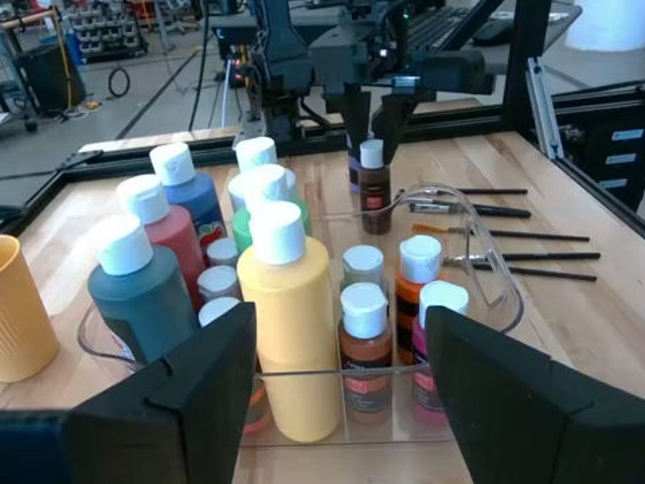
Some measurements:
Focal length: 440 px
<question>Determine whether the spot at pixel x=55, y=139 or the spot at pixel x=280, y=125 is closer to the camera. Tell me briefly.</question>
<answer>The spot at pixel x=280, y=125, I think.</answer>
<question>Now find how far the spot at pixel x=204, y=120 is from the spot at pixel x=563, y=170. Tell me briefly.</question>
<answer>I get 3112 millimetres.</answer>
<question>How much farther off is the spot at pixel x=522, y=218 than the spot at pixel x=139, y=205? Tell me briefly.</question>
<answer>Approximately 234 millimetres.</answer>
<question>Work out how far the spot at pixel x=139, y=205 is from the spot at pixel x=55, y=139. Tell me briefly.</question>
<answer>About 3811 millimetres apart.</answer>
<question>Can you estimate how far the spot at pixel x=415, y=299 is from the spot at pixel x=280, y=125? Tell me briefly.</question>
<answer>460 millimetres</answer>
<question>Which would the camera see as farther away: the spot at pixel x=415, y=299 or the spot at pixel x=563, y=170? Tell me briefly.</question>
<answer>The spot at pixel x=563, y=170 lies farther out.</answer>
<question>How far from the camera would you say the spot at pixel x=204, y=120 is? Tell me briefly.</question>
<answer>The spot at pixel x=204, y=120 sits about 3310 millimetres away.</answer>
